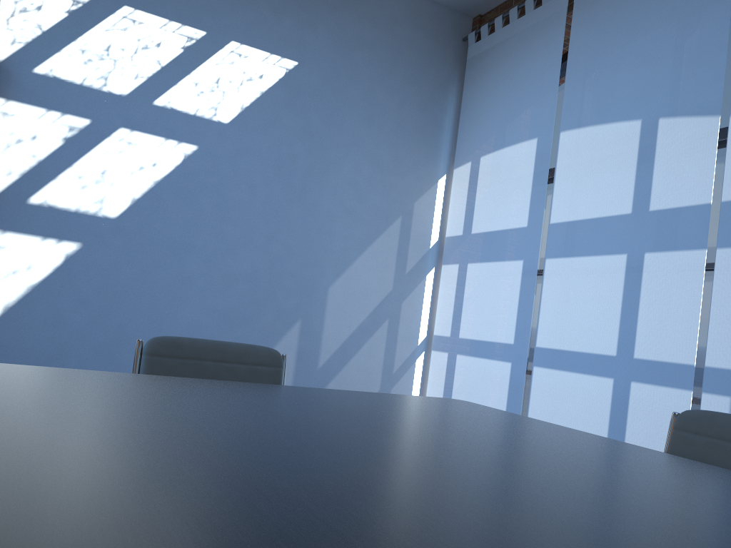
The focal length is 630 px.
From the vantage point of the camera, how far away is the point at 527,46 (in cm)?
493

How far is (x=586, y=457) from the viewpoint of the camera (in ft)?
4.60

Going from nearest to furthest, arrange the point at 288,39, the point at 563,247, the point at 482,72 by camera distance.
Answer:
the point at 563,247 < the point at 288,39 < the point at 482,72

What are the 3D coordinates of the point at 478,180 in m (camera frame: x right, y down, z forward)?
(0.94, -0.99, 5.26)

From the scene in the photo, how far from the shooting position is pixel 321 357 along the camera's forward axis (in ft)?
17.0

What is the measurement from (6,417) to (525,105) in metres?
4.55

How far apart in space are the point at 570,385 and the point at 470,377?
1.05m

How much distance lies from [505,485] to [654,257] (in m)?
3.05

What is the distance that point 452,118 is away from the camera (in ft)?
18.8

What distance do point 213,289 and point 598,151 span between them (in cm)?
288

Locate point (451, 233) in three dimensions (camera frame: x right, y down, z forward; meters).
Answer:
(0.75, -0.57, 5.51)

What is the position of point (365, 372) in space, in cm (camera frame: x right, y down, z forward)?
(0, 62, 536)

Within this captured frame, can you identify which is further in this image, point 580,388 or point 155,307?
point 155,307

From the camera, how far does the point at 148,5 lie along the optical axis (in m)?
4.51

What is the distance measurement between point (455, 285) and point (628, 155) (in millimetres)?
1856

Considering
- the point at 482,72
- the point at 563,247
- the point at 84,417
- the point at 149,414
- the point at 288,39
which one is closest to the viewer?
the point at 84,417

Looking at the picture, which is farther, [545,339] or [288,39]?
[288,39]

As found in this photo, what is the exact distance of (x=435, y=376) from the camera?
543cm

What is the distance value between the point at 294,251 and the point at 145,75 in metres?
1.67

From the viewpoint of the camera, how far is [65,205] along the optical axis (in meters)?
4.28

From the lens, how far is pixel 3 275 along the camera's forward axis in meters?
4.12

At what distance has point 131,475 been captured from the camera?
79 cm
